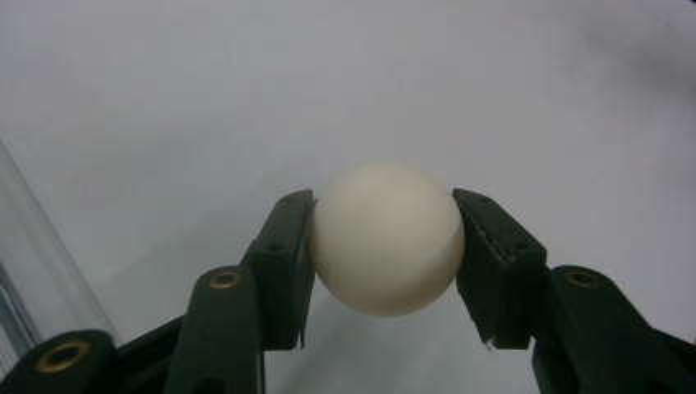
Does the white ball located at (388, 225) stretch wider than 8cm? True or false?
false

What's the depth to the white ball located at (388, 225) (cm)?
7.1

